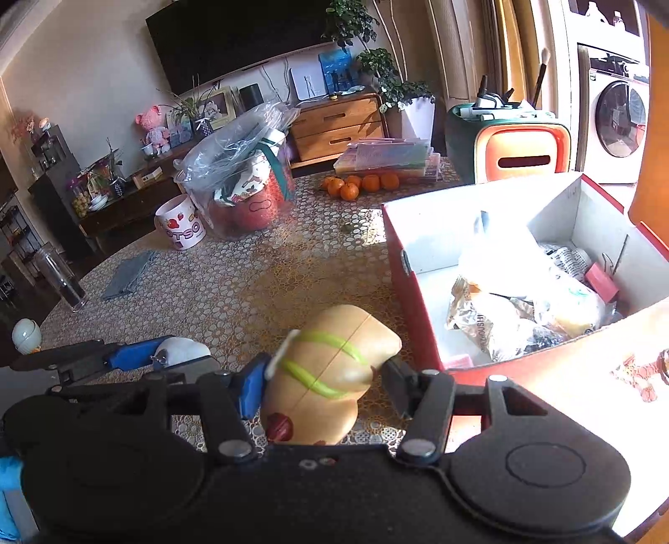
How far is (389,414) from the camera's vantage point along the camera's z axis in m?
0.260

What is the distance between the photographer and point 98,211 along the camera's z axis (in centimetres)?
192.6

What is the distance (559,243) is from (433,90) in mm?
1596

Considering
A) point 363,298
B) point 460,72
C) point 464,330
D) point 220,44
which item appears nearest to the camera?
point 464,330

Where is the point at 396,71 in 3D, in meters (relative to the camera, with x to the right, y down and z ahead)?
(0.392, -1.216, 1.439)

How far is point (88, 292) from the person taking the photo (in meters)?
0.617

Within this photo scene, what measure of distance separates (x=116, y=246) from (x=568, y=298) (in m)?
2.693

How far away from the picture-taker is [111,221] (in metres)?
1.984

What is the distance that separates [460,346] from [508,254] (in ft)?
0.344

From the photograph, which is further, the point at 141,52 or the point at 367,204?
the point at 141,52

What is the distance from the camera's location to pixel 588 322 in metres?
0.214

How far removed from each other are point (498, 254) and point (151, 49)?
7.783 feet

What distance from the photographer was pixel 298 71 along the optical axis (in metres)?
1.630

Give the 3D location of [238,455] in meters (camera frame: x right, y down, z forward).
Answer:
(-0.017, 0.033, 0.053)

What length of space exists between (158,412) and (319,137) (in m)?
1.774

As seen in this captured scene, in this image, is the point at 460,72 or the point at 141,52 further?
the point at 141,52

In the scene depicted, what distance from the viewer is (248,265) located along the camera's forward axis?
493 millimetres

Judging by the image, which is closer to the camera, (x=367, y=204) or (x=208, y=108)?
(x=367, y=204)

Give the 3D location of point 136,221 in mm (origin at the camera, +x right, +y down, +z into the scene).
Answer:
(-1444, -479, 2003)

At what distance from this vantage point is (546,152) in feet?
1.179

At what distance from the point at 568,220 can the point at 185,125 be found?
2.212m

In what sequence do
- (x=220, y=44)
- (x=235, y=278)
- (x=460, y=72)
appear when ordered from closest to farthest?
(x=235, y=278) < (x=460, y=72) < (x=220, y=44)

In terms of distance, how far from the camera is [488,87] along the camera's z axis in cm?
121.3
